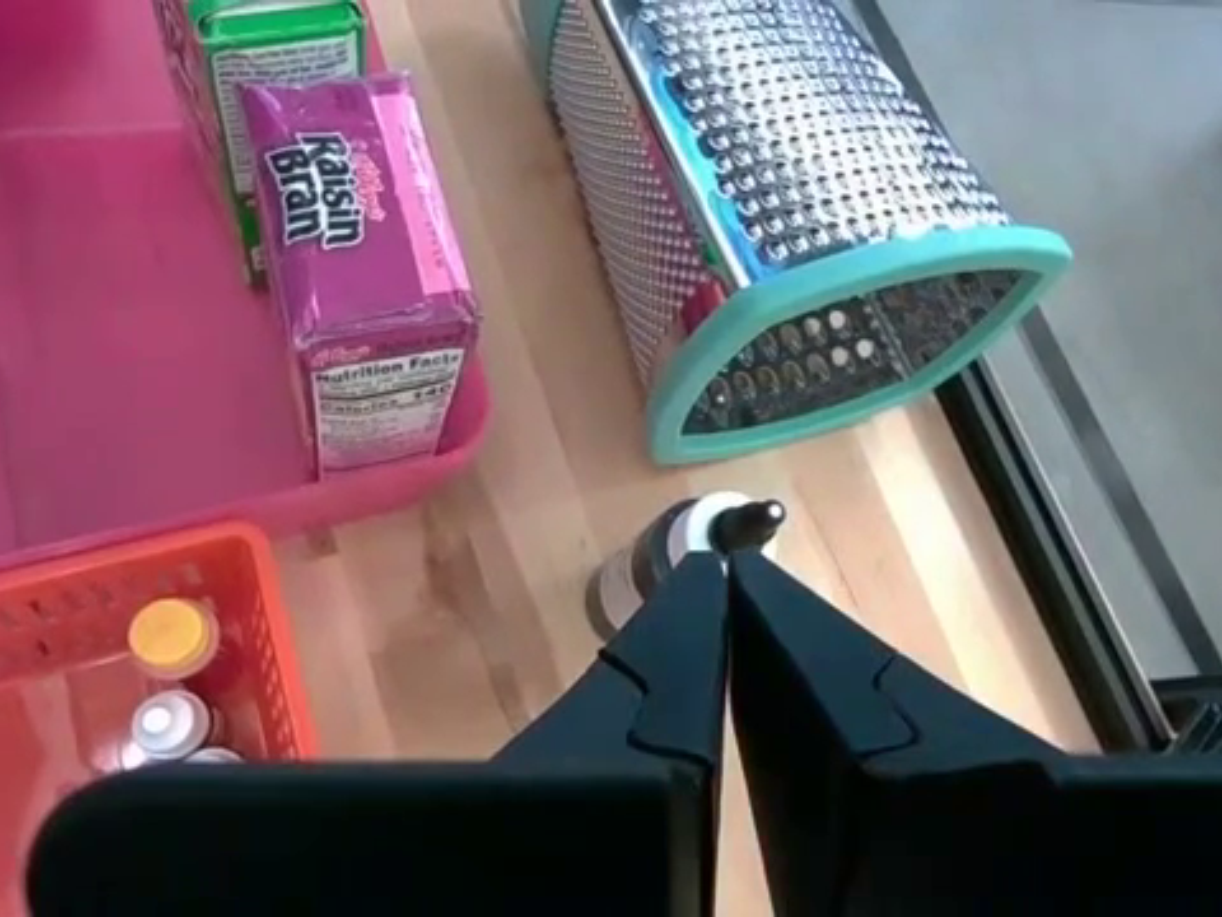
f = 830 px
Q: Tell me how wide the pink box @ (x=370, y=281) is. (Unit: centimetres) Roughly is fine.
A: It's about 4 cm across.
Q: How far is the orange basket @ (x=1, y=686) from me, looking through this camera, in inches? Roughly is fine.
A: Looks like 9 in.
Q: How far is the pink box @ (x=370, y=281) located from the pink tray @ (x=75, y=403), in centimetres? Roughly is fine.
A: About 16 cm apart.
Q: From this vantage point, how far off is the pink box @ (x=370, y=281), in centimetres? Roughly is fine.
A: 18 cm.
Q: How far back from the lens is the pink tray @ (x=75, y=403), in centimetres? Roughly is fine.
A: Around 27 cm.
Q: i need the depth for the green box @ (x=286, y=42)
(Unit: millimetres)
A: Around 203 mm.
